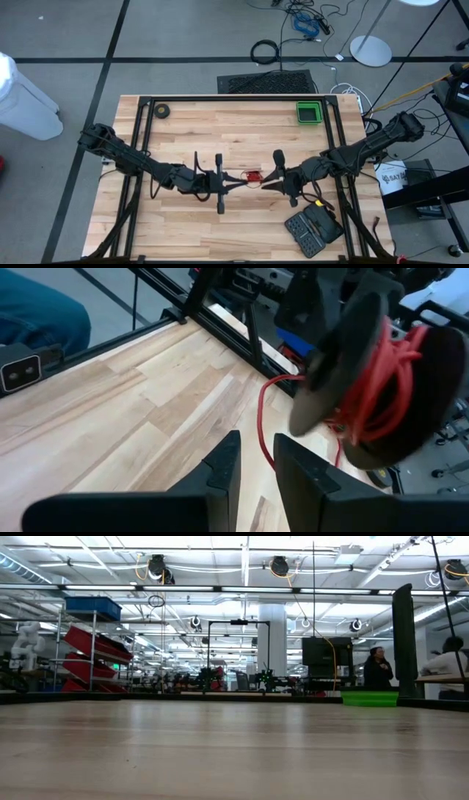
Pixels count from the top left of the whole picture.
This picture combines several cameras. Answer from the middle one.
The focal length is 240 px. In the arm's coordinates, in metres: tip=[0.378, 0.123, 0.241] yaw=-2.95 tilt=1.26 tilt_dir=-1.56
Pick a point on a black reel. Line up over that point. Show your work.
Black reel: pixel (433, 378)
Spot straight below the gripper: (258, 441)
Error right in the picture ≈ 0.031 m
Error up in the picture ≈ -0.005 m (measured parallel to the ground, though from here the point appears above the landing spot)
Picture right, in the arm's axes = (cos(yaw), sin(yaw)) = (cos(-2.95), sin(-2.95)) = (-0.982, -0.190)
Picture up, in the arm's axes = (-sin(yaw), cos(yaw)) = (0.190, -0.982)
Move = error right × picture right + error up × picture up = 0.031 × (-0.982, -0.190) + (-0.005) × (0.190, -0.982) = (-0.031, -0.001) m
Target = tip + move = (0.378, 0.123) + (-0.031, -0.001) = (0.347, 0.122) m
Distance to move = √((-0.031)² + (-0.001)²) = 0.031 m
Lined up before moving (within 0.02 m)? 0.031 ≥ 0.02, so no
